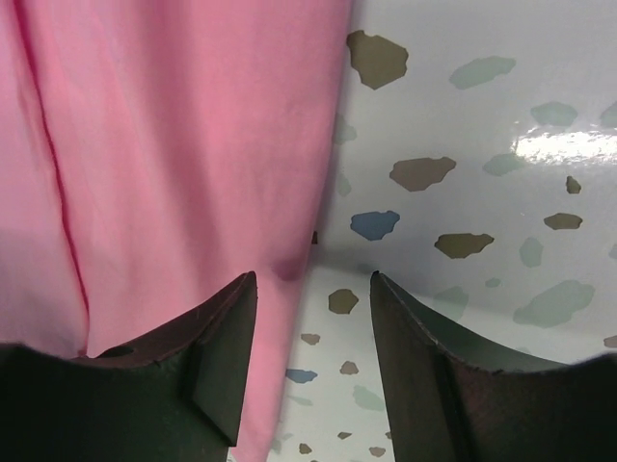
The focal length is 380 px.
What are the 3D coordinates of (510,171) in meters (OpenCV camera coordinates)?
(0.061, -0.020, 0.118)

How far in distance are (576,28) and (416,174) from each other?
2.20 inches

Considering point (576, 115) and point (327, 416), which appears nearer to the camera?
point (576, 115)

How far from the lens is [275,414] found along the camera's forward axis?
8.38 inches

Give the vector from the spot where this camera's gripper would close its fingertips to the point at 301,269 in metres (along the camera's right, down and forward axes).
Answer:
(-0.005, -0.004, 0.006)

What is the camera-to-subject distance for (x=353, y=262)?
0.504 feet

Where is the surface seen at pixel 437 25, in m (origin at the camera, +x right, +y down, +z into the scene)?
(0.034, -0.059, 0.104)

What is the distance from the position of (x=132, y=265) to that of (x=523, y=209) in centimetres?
17.1

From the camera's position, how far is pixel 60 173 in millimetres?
177

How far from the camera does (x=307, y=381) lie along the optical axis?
202 millimetres

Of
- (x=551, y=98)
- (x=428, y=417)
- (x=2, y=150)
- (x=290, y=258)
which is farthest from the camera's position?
(x=2, y=150)

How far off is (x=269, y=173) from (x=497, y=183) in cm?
7.7

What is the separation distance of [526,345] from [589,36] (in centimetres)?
10.8

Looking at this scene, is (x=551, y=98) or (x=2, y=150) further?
(x=2, y=150)

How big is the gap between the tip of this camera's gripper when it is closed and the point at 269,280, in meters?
0.022

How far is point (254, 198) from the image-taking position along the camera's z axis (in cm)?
14.5

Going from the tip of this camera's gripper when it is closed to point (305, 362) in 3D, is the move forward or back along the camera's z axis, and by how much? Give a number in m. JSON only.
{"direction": "forward", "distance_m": 0.045}

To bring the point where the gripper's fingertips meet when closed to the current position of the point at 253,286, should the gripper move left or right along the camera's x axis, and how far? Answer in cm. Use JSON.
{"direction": "left", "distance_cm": 2.1}

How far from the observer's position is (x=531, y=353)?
0.149 m

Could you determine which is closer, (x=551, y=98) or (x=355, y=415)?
(x=551, y=98)

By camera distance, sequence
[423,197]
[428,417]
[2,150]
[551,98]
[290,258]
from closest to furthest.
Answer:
[428,417]
[551,98]
[423,197]
[290,258]
[2,150]

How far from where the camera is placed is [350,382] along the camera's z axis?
19.1 centimetres

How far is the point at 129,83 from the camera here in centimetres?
13.5

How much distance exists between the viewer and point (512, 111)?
10.9 centimetres

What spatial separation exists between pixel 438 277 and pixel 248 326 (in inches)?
2.87

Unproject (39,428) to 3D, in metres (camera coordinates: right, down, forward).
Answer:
(-0.028, 0.019, 0.038)

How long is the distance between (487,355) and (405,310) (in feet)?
0.108
